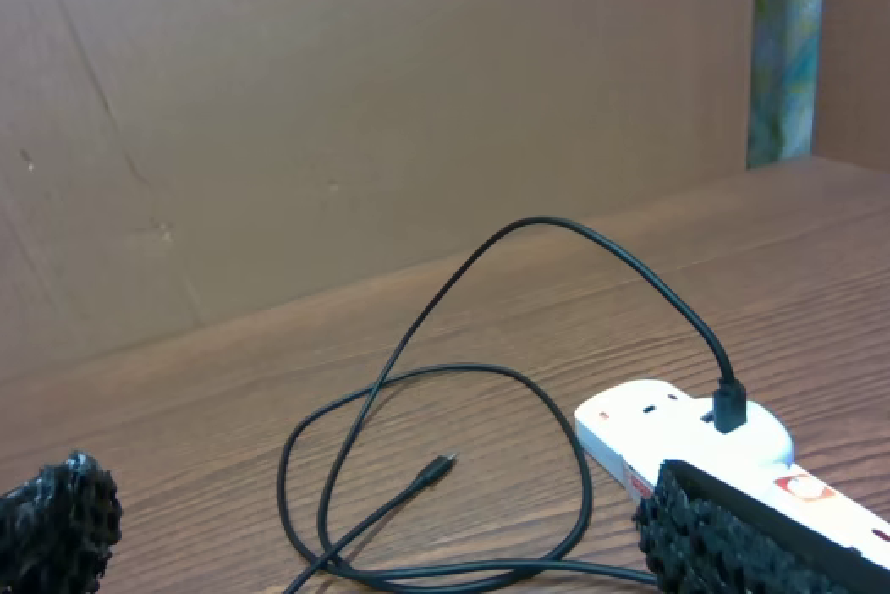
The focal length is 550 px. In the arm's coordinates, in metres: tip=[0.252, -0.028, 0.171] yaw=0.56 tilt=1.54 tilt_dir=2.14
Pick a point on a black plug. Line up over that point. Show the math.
Black plug: at (728, 398)
Spot straight below the gripper: below the picture
Offset right in the picture: about 0.132 m
Offset up in the picture: about 0.139 m
Picture right, in the arm's axes = (cos(yaw), sin(yaw)) = (cos(0.56), sin(0.56)) = (0.847, 0.531)
Picture up, in the arm's axes = (-sin(yaw), cos(yaw)) = (-0.531, 0.847)
Move = offset right * picture right + offset up * picture up = 0.132 * (0.847, 0.531) + 0.139 * (-0.531, 0.847) = (0.038, 0.188) m
Target = tip + move = (0.252, -0.028) + (0.038, 0.188) = (0.290, 0.160) m
Distance to move = sqrt(0.038^2 + 0.188^2) = 0.192 m
Lined up before the move (within 0.02 m)? 0.192 >= 0.02, so no
